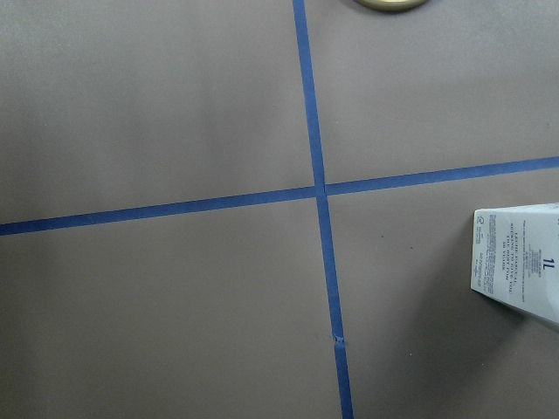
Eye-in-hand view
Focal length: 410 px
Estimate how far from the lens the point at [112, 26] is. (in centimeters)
34.9 cm.

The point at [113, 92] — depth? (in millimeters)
351 mm.

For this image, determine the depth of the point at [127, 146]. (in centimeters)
35.2 cm.

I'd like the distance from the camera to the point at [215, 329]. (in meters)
0.356 m.

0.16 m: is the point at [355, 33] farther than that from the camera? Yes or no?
Yes.

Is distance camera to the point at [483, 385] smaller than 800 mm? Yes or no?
Yes.

